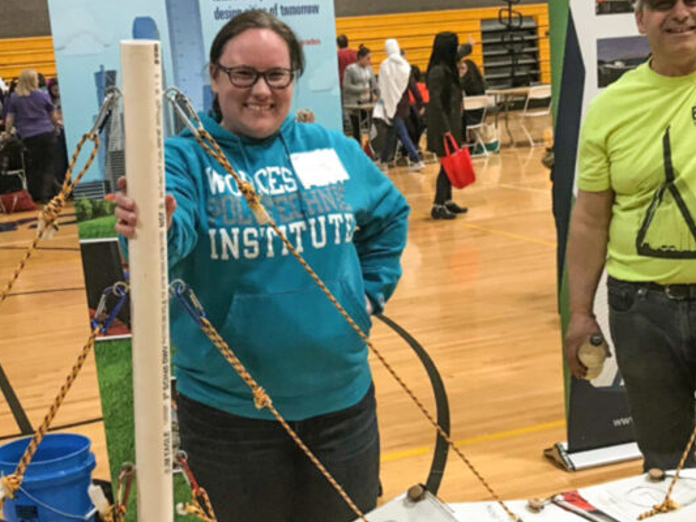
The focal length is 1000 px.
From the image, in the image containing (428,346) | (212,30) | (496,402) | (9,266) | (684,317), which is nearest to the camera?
(684,317)

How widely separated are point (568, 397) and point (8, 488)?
263 centimetres

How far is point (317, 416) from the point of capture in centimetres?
203

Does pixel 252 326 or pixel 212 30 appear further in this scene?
pixel 212 30

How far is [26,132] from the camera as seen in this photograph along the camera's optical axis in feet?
35.0

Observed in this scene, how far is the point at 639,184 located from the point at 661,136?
0.38 feet

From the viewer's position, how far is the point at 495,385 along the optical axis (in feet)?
15.3

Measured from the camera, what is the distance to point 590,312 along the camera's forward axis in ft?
8.09

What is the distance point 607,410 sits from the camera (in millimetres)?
3711

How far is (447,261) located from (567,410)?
3.65m

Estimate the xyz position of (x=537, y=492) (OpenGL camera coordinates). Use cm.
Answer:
(66, -81, -351)

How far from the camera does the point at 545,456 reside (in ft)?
12.5

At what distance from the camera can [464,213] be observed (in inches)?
358

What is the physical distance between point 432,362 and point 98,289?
2.37 meters

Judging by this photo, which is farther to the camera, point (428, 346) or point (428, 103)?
point (428, 103)

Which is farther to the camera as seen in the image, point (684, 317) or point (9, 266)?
point (9, 266)

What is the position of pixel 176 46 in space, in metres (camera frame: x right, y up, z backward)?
(-0.53, 0.66, -3.06)

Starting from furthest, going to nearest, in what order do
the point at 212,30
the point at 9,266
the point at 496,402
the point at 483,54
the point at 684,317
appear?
the point at 483,54 → the point at 9,266 → the point at 496,402 → the point at 212,30 → the point at 684,317

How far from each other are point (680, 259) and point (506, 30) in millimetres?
16845

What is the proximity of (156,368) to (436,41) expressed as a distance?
8380 millimetres

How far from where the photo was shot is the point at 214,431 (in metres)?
2.03

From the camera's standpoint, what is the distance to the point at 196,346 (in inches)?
77.0

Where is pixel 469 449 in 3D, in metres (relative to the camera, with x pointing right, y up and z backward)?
(0.47, -0.73, -3.91)
